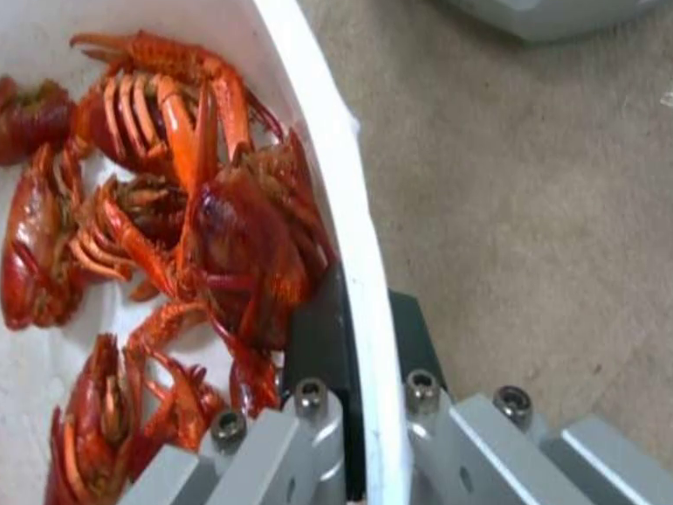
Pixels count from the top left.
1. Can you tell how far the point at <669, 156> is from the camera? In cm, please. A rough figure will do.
64 cm
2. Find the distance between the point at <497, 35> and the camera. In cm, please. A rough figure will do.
71 cm
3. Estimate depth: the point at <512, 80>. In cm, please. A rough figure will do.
70 cm
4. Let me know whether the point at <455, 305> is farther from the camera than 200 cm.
Nope
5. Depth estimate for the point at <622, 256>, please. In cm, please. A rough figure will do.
65 cm
